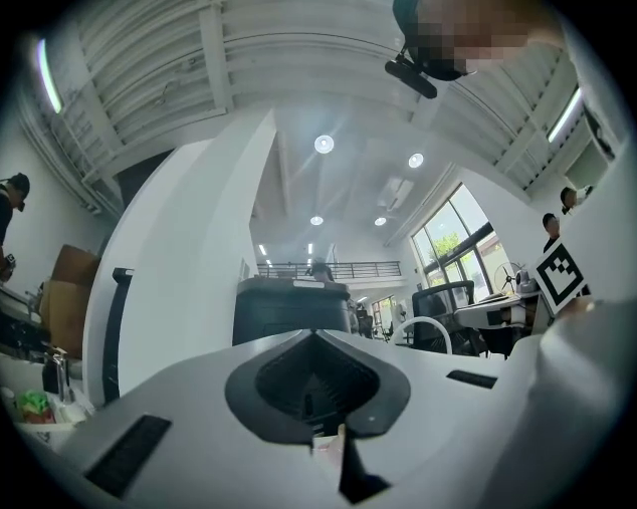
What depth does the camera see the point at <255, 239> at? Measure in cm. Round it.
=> 724 centimetres
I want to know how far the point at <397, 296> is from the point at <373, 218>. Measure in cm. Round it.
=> 423 centimetres
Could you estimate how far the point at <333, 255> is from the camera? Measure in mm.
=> 7428 millimetres
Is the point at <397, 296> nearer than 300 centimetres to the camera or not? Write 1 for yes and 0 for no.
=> 0
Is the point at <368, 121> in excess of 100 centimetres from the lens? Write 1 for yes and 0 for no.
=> 1
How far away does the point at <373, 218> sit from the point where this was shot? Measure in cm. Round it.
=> 676 centimetres
